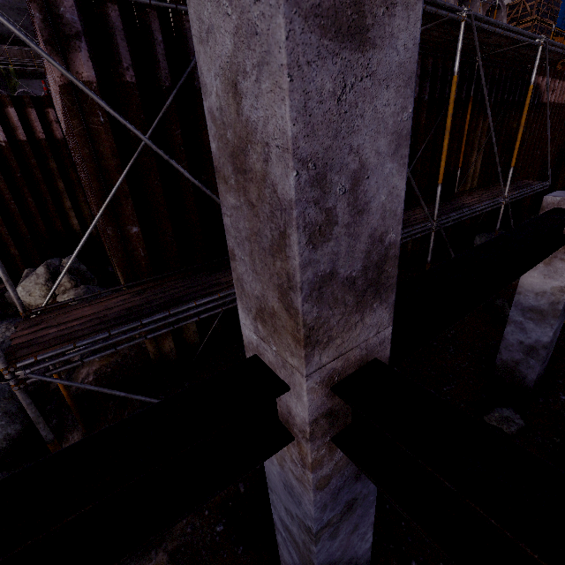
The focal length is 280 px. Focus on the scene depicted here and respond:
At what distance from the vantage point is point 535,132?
41.6 feet

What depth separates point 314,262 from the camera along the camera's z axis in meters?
1.04

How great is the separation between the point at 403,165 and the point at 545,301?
5.04 meters

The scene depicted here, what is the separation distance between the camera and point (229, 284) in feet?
14.6

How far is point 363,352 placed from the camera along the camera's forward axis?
4.66 feet

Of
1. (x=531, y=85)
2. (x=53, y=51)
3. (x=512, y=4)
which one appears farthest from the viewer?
(x=512, y=4)

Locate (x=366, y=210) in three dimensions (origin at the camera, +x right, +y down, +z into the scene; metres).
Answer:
(0.33, -0.29, 1.12)

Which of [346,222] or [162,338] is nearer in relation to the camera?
[346,222]

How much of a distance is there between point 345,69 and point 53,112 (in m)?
12.6

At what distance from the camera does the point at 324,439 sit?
146cm

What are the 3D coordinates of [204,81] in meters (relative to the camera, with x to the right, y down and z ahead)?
(-0.32, -0.82, 1.15)

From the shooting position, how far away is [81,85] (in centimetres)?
254

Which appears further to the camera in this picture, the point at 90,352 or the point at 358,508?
the point at 90,352

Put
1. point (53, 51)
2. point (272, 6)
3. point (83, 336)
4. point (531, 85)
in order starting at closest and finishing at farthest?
point (272, 6) < point (83, 336) < point (53, 51) < point (531, 85)

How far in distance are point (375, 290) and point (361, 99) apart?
767 millimetres

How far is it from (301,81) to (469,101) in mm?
11140

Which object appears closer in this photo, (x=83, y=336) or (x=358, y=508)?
(x=358, y=508)

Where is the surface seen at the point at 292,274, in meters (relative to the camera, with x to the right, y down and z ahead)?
(0.04, -0.03, 1.04)

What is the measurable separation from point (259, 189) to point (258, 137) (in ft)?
0.57

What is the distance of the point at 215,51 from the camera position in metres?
1.02

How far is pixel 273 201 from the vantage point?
39.4 inches

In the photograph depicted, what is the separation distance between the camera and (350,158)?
988 millimetres

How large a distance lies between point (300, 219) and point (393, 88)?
588 millimetres
